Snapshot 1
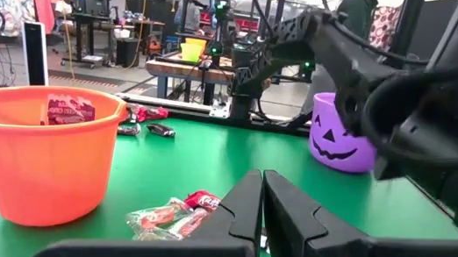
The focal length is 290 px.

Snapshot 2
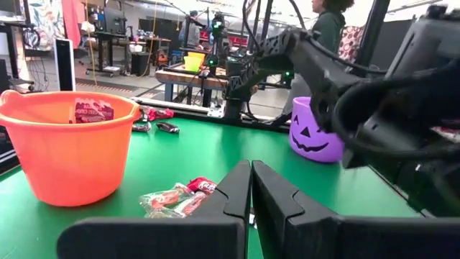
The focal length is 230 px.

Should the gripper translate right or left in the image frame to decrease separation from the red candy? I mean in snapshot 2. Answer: left
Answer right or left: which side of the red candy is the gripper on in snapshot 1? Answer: right
